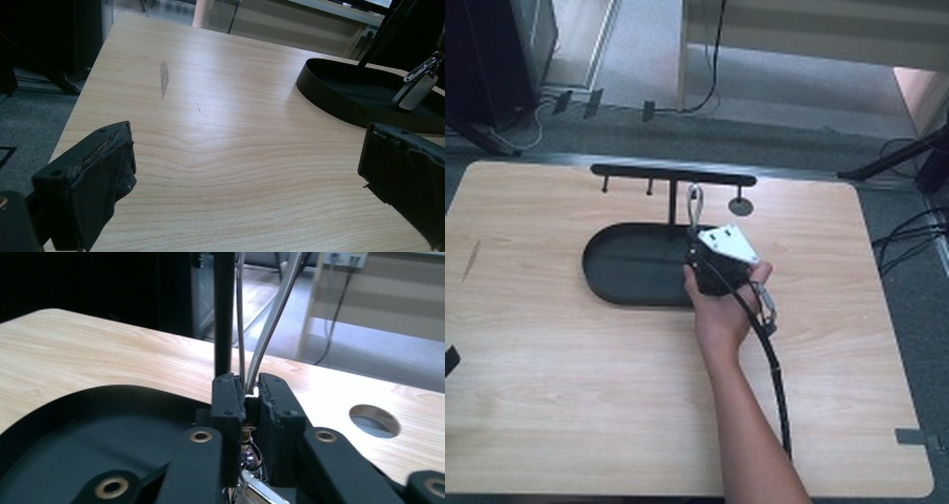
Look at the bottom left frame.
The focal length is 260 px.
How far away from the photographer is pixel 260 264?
3101 millimetres

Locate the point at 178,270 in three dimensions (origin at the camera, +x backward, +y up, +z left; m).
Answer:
(-1.316, 0.535, 0.216)

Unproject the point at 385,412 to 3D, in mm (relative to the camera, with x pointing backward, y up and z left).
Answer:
(-277, -36, -175)

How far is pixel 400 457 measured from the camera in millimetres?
227

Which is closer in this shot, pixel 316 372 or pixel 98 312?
pixel 316 372

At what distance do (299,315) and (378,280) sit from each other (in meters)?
1.141

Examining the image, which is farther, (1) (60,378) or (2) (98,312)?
(2) (98,312)

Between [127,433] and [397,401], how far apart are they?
29.3cm

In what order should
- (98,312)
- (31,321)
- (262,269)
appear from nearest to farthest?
(31,321) → (98,312) → (262,269)

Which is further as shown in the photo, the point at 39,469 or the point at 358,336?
the point at 358,336

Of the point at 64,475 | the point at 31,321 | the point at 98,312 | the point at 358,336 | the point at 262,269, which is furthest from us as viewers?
the point at 262,269

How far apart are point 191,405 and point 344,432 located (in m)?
0.148

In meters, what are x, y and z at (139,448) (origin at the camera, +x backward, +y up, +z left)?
(-0.227, -0.062, 0.072)

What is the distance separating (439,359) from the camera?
1730mm

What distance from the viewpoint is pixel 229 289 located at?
5.81 inches

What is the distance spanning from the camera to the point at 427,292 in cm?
102.0

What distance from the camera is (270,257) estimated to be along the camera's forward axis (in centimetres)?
304.5

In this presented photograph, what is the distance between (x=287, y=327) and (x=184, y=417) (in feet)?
6.314

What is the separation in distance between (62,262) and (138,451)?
1340 millimetres

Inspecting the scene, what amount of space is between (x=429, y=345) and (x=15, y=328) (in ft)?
7.835

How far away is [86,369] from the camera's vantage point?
13.07 inches

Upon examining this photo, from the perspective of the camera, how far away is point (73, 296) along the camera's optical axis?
4.293ft

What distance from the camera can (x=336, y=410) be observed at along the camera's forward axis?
0.275 meters
